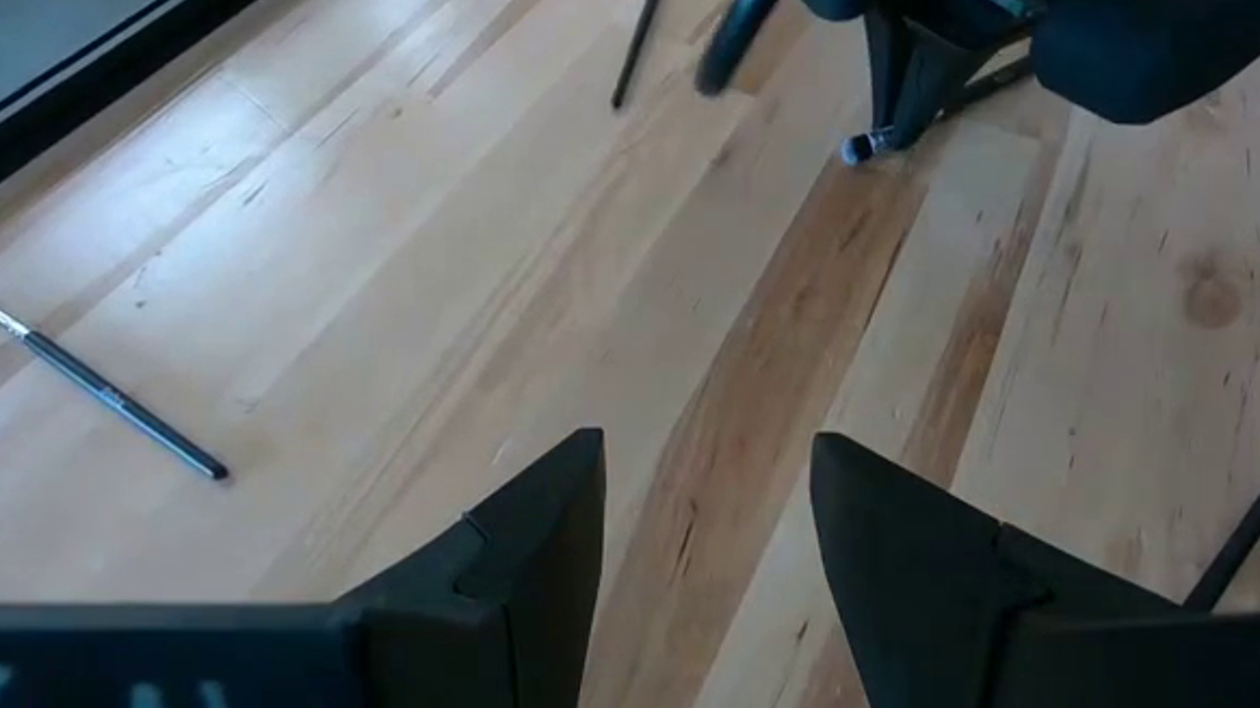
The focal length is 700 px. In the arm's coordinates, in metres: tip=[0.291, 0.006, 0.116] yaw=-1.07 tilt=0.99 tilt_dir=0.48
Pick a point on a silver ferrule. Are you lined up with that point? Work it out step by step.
Silver ferrule: pixel (18, 330)
Where the gripper would land if it went straight down: (683, 651)
Gap right in the picture: about -0.247 m
Gap up in the picture: about 0.113 m
Picture right, in the arm's axes = (cos(yaw), sin(yaw)) = (cos(-1.07), sin(-1.07)) = (0.480, -0.877)
Picture up, in the arm's axes = (-sin(yaw), cos(yaw)) = (0.877, 0.480)
Move = gap right * picture right + gap up * picture up = -0.247 * (0.480, -0.877) + 0.113 * (0.877, 0.480) = (-0.019, 0.271) m
New position = tip + move = (0.291, 0.006) + (-0.019, 0.271) = (0.272, 0.277) m
Distance to move = sqrt((-0.019)^2 + 0.271^2) = 0.272 m
Lined up (within 0.02 m)? 0.272 >= 0.02, so no
